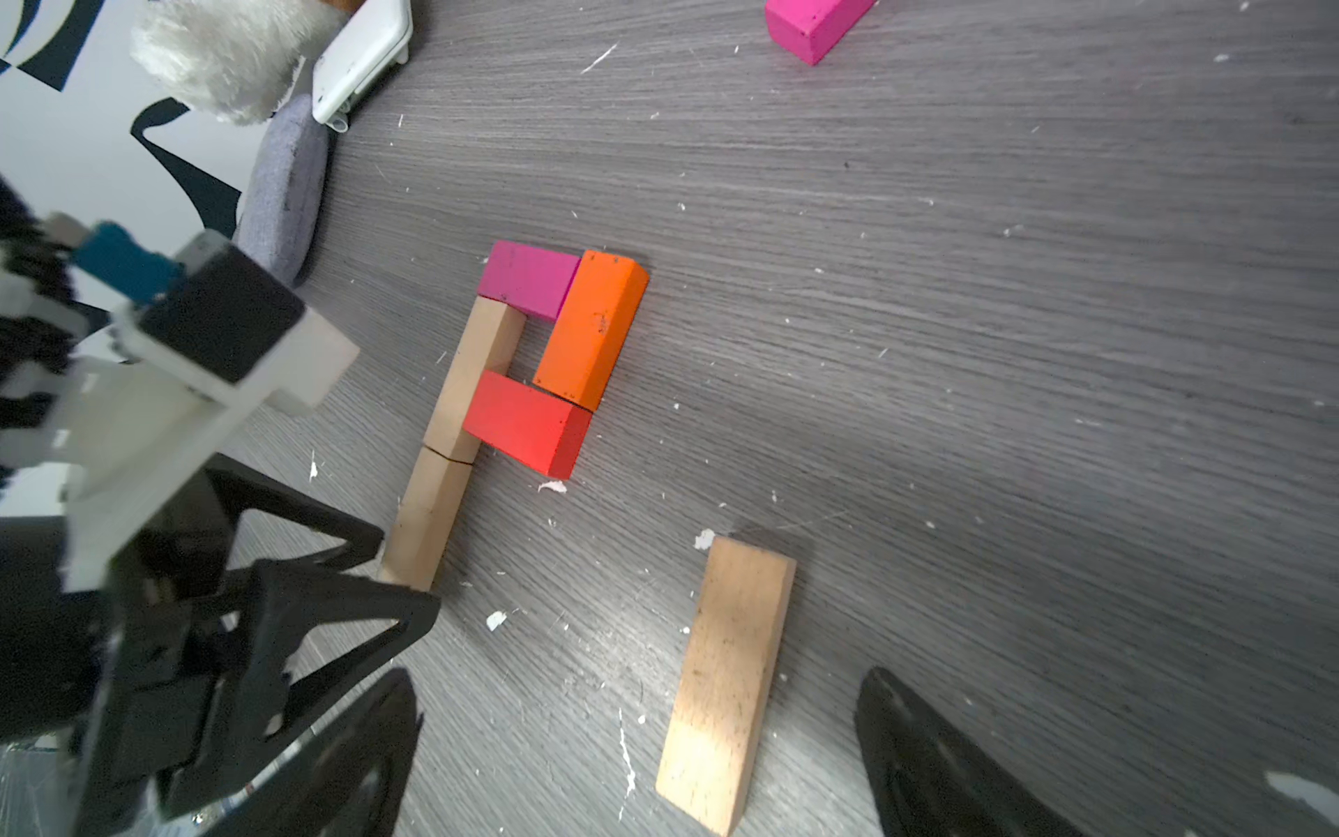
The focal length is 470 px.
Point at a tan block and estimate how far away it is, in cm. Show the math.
Location: (704, 777)
Endpoints: (681, 677), (766, 697)
Span in pixels = √((766 − 681)² + (697 − 677)²) = 87 px
Actual span ≈ 2.6 cm
Distance from the camera = focal length × actual span / span in pixels = 470 × 2.6 / 87 = 14.0 cm
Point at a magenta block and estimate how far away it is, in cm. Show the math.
Location: (527, 274)
Endpoints: (516, 308), (539, 248)
Span in pixels = √((539 − 516)² + (308 − 248)²) = 64 px
Actual span ≈ 2.9 cm
Distance from the camera = focal length × actual span / span in pixels = 470 × 2.9 / 64 = 21.3 cm
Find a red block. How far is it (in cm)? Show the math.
Location: (518, 420)
Endpoints: (513, 456), (540, 391)
Span in pixels = √((540 − 513)² + (456 − 391)²) = 70 px
Actual span ≈ 2.9 cm
Distance from the camera = focal length × actual span / span in pixels = 470 × 2.9 / 70 = 19.5 cm
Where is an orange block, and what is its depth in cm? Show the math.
Location: (602, 303)
Endpoints: (563, 397), (620, 257)
Span in pixels = √((620 − 563)² + (397 − 257)²) = 151 px
Actual span ≈ 5.9 cm
Distance from the camera = focal length × actual span / span in pixels = 470 × 5.9 / 151 = 18.4 cm
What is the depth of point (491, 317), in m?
0.23
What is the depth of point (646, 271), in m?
0.20
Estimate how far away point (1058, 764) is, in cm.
11.1
